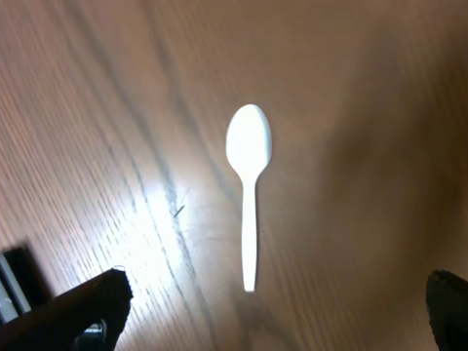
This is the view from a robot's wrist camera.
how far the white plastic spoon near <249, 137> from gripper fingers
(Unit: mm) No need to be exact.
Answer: 200
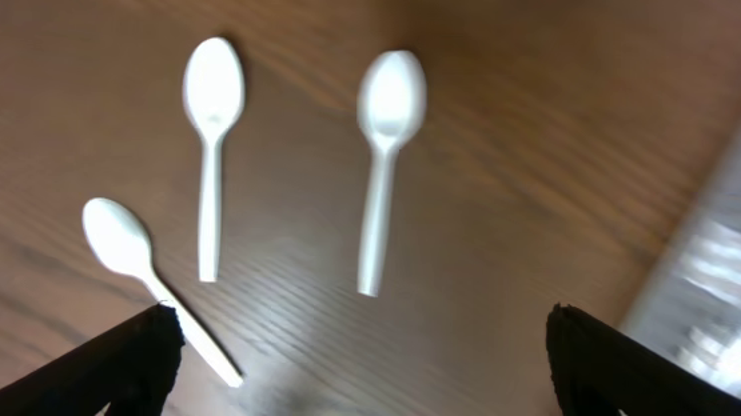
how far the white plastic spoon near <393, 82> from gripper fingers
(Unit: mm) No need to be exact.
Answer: 228
